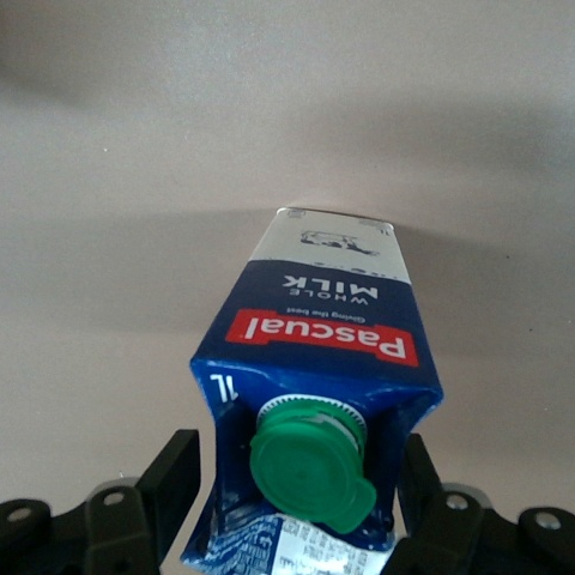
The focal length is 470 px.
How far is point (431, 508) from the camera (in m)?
0.111
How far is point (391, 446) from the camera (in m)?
0.131
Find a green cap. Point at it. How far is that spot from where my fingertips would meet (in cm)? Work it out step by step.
Where the fingertips would meet: pixel (298, 468), depth ≈ 16.4 cm
Green cap: pixel (308, 443), depth ≈ 11.9 cm
Ahead = object depth - fingertip depth = 11.9 - 16.4 = -4.5 cm
Right of the fingertips ≈ 0.6 cm
Down from the fingertips ≈ -2.3 cm
Distance = √(ahead² + right² + down²) = √((-4.5)² + 0.6² + (-2.3)²) = 5.1 cm
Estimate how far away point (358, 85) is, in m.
0.269
